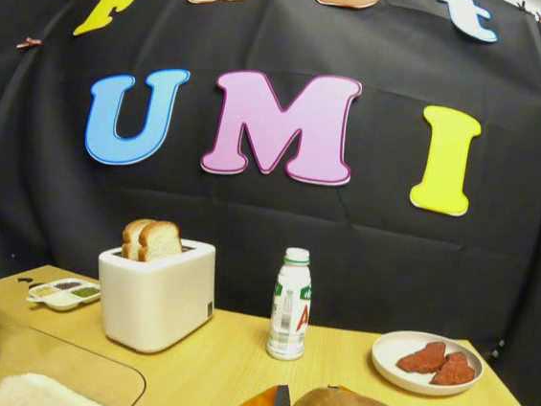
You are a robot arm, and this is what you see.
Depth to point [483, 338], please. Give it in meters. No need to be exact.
Roughly 0.61 m
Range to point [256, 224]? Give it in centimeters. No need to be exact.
Roughly 69 cm
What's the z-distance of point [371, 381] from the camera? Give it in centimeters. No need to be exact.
Roughly 38 cm
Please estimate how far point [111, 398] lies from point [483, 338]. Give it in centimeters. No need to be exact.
Roughly 88 cm
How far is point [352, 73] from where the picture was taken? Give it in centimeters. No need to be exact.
Roughly 68 cm
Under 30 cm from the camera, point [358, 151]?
No
